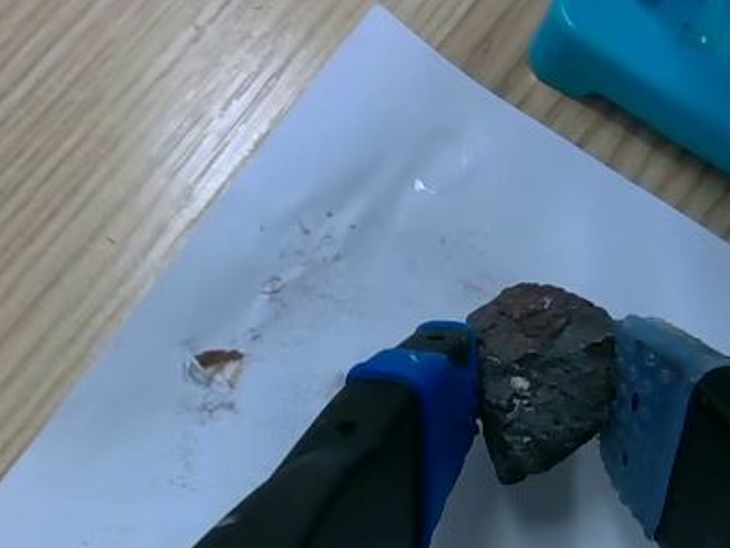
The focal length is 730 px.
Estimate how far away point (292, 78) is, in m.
0.144
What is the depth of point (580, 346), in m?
0.128
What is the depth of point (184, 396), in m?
0.125
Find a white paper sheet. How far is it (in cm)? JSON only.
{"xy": [404, 195], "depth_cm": 13.4}
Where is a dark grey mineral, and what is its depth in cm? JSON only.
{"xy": [548, 340], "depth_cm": 12.9}
